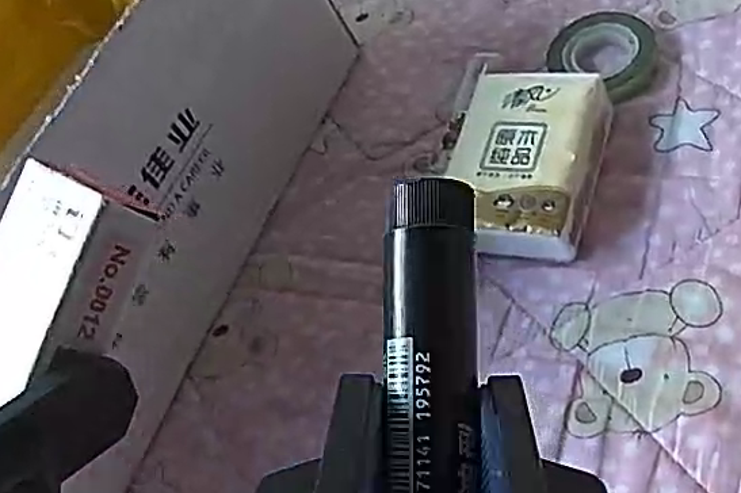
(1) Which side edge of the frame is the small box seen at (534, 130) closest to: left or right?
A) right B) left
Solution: A) right
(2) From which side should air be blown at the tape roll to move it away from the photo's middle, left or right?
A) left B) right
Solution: A) left
